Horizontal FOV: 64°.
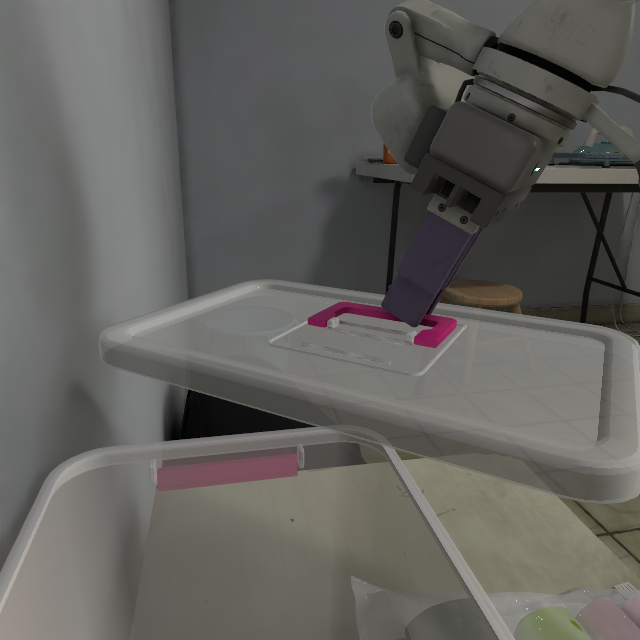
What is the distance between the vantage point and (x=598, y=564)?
1.439 ft

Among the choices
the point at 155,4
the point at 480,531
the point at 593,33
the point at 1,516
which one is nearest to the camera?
the point at 1,516

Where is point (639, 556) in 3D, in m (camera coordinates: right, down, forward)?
(0.652, 0.483, 1.041)

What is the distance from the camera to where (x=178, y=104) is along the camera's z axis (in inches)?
71.04

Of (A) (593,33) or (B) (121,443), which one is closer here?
(A) (593,33)

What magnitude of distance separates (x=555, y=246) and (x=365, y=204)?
0.921m

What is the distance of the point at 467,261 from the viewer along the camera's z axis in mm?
2231

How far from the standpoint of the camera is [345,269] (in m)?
2.124

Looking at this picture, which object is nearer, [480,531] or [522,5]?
[480,531]

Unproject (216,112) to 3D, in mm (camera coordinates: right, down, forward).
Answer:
(-373, -747, 1838)

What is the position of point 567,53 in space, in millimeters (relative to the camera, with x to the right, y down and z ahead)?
(120, -129, 247)

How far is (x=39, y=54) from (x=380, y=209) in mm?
1844

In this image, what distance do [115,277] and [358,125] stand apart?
164.9cm

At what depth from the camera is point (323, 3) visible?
1.802m

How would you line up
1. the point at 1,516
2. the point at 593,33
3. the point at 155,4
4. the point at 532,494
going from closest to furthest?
the point at 1,516, the point at 593,33, the point at 532,494, the point at 155,4

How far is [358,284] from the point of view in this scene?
2157 mm

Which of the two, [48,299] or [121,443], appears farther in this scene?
[121,443]

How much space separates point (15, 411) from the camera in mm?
239

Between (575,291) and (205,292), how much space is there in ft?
5.562

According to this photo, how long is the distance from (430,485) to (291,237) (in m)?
1.595

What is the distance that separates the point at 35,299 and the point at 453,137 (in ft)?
0.780

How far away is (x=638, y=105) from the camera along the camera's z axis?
217.3 cm

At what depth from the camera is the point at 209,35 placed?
5.770ft
